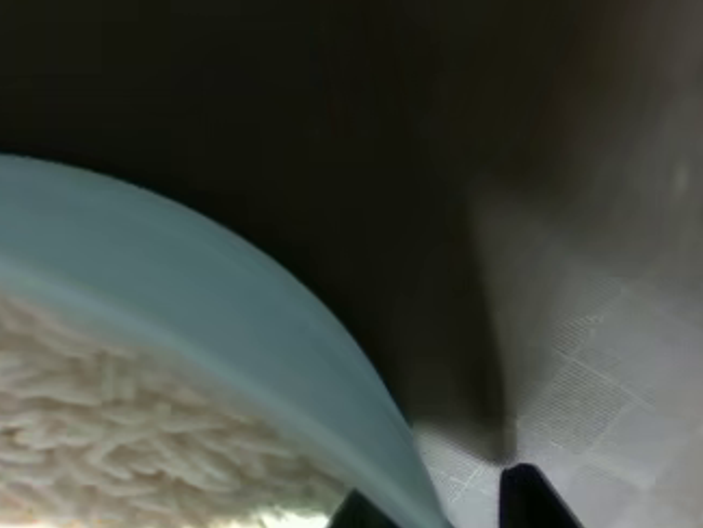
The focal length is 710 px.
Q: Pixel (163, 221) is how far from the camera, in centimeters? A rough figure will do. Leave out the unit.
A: 8
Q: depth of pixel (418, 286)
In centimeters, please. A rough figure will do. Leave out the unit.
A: 9
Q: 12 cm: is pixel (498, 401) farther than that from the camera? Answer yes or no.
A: no
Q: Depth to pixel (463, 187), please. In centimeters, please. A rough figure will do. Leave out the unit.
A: 9
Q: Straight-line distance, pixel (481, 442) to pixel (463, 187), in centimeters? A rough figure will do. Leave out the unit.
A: 4
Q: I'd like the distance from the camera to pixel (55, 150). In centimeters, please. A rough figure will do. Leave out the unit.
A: 9
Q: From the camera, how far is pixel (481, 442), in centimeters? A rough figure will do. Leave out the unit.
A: 10
